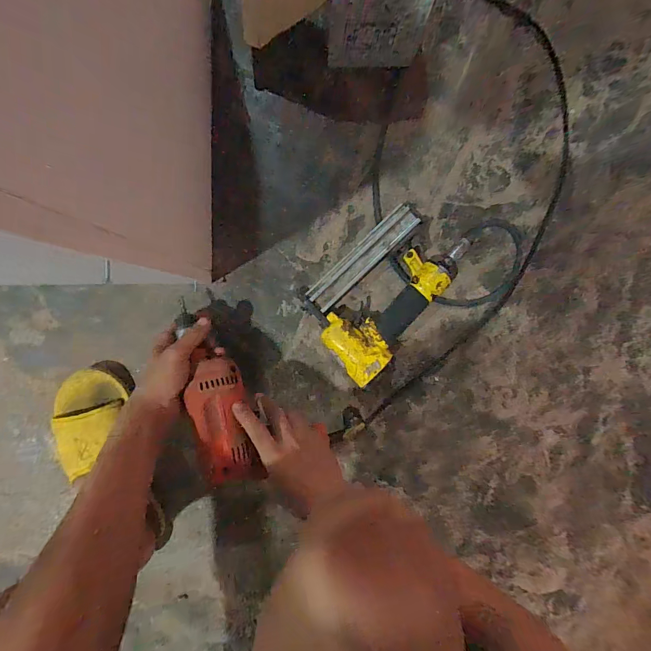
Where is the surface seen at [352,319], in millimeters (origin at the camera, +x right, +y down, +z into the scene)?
(39, -9, 506)

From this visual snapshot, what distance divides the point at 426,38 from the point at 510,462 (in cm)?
65.5

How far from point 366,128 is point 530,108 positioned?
0.255m

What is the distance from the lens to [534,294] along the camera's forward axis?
0.543 meters

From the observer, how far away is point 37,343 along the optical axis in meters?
0.508

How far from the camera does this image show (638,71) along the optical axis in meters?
0.533

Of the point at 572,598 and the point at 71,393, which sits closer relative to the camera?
the point at 71,393

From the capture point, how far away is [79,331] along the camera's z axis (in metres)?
0.516

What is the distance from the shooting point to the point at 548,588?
0.573 meters

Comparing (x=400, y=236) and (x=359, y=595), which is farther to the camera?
(x=400, y=236)

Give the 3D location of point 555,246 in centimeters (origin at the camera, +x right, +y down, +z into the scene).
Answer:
(36.5, -12.5, 55.2)

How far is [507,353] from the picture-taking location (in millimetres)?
551

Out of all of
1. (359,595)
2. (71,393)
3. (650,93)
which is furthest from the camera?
(650,93)

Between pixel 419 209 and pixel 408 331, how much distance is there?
0.187 metres

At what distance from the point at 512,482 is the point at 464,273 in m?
0.348

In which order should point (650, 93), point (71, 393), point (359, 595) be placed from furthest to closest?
point (650, 93) > point (71, 393) > point (359, 595)

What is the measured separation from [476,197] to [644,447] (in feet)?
1.621

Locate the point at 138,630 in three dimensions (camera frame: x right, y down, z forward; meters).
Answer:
(-0.290, 0.474, 0.538)

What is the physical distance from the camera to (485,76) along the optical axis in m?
0.524

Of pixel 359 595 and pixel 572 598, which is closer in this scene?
pixel 359 595

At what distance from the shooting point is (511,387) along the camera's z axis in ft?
1.810

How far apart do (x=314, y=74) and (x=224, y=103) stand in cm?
13.7

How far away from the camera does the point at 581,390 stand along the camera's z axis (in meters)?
0.554
